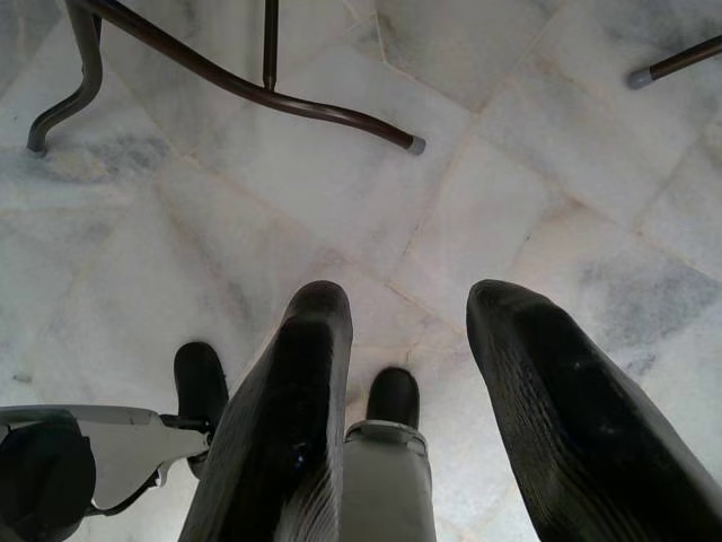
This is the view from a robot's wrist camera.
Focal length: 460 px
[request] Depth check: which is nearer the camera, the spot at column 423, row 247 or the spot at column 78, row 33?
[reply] spot at column 78, row 33
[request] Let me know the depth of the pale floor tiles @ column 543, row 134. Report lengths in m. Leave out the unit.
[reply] 0.672
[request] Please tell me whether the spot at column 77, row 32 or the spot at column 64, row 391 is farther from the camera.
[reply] spot at column 64, row 391
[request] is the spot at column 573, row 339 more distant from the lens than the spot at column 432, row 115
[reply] no
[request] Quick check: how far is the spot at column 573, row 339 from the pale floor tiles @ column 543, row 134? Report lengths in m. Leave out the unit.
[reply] 0.679
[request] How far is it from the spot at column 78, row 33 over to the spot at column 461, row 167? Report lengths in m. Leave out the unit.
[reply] 0.500
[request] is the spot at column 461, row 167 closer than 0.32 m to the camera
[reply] no
